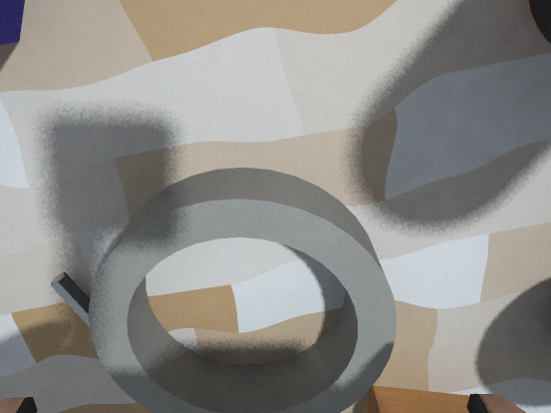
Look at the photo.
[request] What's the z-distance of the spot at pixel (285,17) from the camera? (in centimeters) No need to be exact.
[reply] 12 centimeters
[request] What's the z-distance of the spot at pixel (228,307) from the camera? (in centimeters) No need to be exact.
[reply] 17 centimeters
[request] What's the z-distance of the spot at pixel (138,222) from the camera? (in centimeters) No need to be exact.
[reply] 13 centimeters
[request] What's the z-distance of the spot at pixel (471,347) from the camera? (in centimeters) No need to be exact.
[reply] 18 centimeters
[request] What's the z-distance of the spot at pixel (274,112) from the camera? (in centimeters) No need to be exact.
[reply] 13 centimeters
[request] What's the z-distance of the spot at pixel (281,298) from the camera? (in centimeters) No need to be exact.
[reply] 16 centimeters
